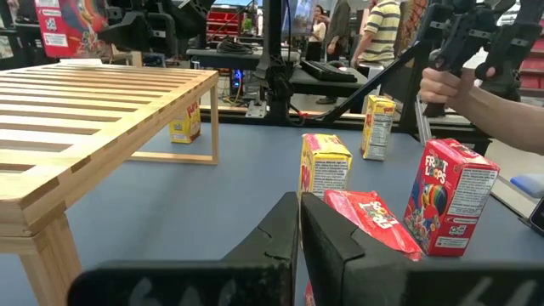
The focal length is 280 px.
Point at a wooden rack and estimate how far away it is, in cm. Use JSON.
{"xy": [83, 113], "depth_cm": 20.7}
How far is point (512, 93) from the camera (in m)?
0.701
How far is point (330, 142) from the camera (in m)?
0.304
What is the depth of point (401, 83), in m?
0.737
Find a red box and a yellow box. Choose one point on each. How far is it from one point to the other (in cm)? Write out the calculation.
Red box: at (457, 174), depth ≈ 28.5 cm
Yellow box: at (380, 106), depth ≈ 53.1 cm
Difference across the image ≈ 11.5 cm
Depth difference = 53.1 - 28.5 = 24.6 cm
Straight-line distance = √(difference across the image² + depth difference²) = √(11.5² + 24.6²) = 27.2 cm
